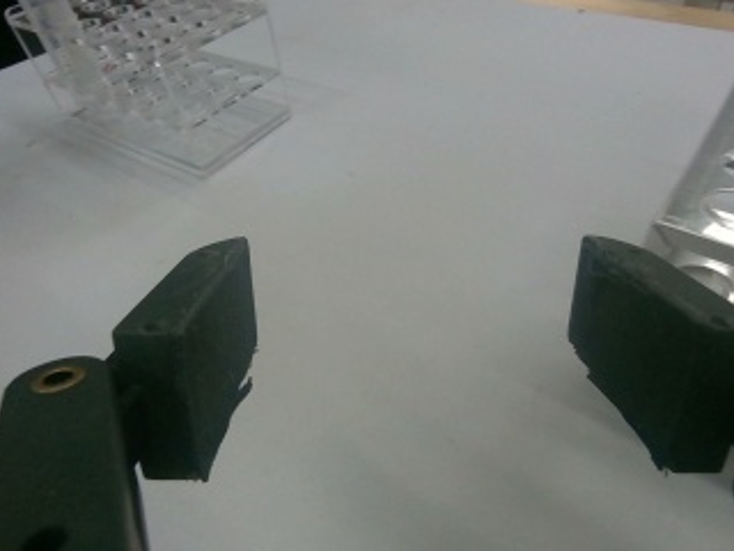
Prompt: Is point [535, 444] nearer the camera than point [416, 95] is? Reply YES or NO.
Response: YES

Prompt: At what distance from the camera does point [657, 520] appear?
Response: roughly 14.9 centimetres

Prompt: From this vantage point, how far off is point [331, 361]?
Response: roughly 20.1 centimetres

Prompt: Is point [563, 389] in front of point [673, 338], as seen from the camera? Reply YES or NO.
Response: NO

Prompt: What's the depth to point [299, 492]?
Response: roughly 16.7 centimetres

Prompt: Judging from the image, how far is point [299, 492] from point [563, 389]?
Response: roughly 10.1 centimetres

